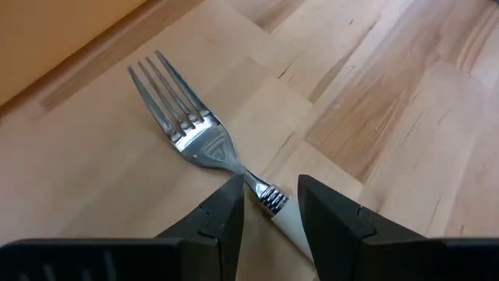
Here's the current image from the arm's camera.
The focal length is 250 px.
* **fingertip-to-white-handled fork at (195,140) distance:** 1.6 inches.
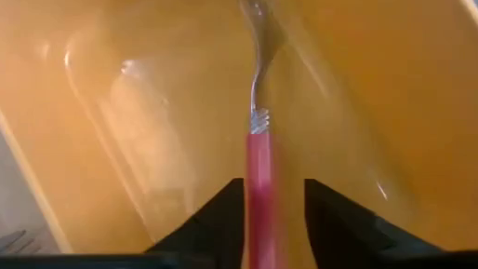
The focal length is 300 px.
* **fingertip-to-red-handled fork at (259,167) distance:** 0.7 inches.
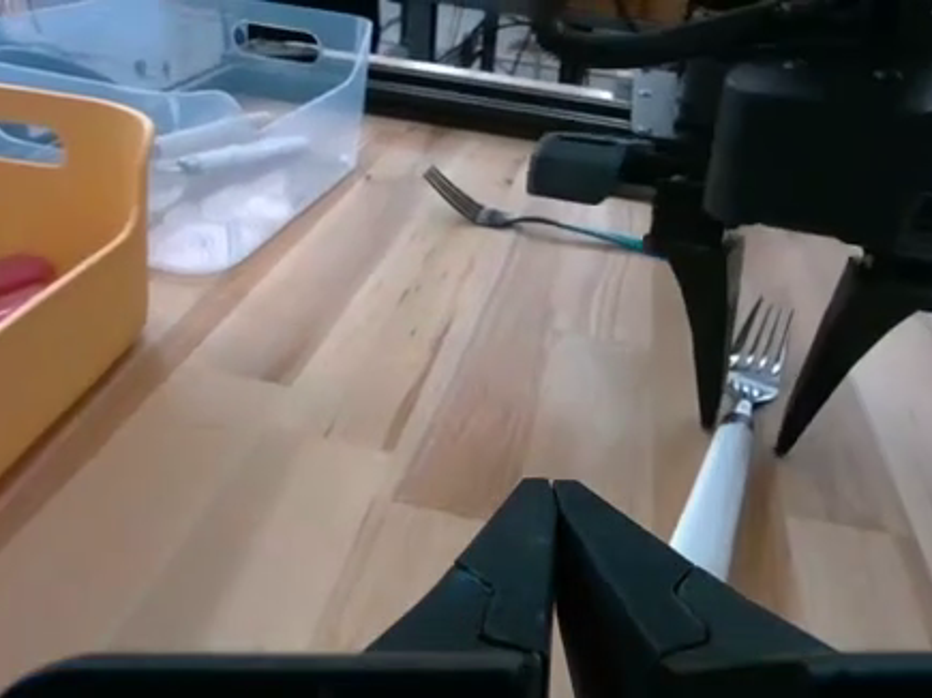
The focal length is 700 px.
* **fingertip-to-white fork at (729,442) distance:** 6.2 inches.
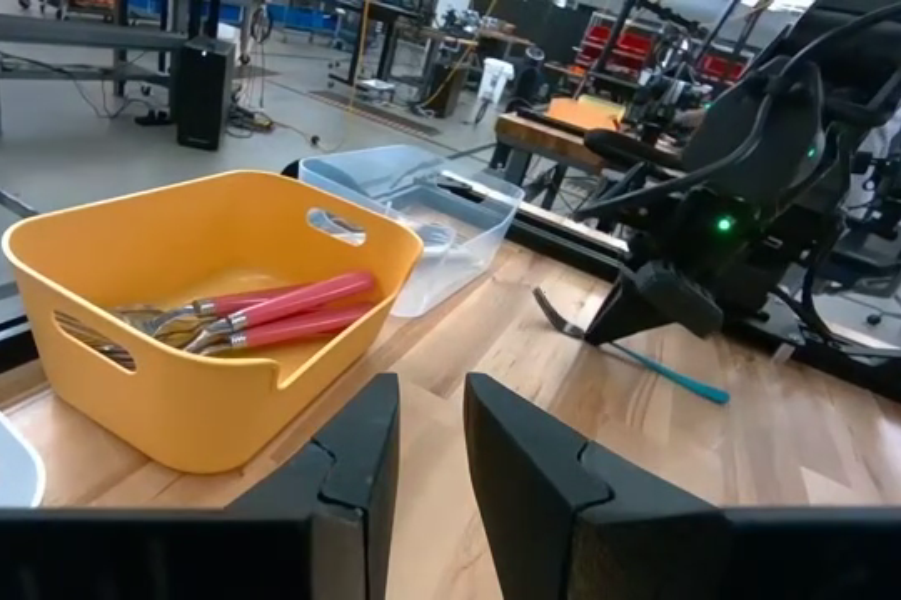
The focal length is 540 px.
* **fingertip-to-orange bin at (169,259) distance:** 10.7 inches.
